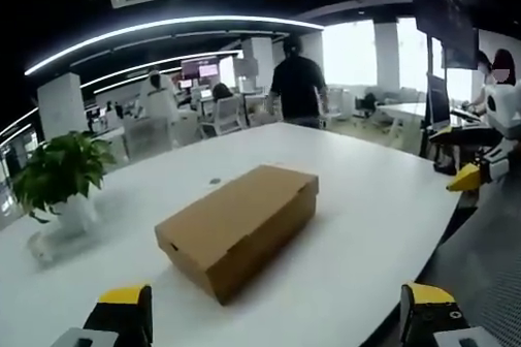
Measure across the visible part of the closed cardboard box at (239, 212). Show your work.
Actual size ~ 16.5 cm
Opposite edges: (216, 189), (276, 251)
Size in the image = sqrt((276 - 216)**2 + (251 - 189)**2) = 86 px
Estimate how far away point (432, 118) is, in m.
0.73
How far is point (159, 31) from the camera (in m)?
3.47
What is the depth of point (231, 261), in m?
0.29
